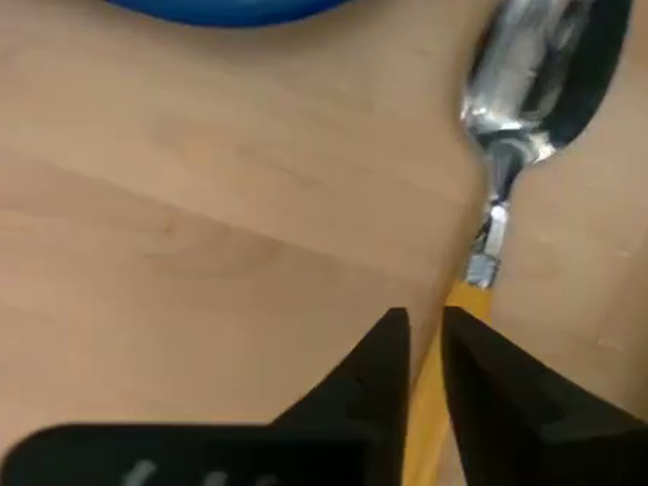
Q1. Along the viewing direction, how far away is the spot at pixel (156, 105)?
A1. About 14.8 centimeters

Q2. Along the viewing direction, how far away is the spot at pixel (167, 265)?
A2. About 16.0 centimeters

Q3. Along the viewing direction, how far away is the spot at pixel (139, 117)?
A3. About 14.9 centimeters

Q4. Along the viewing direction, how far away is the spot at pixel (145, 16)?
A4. About 14.3 centimeters

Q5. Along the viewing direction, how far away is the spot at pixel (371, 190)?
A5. About 15.3 centimeters

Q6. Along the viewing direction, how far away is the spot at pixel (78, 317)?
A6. About 16.3 centimeters

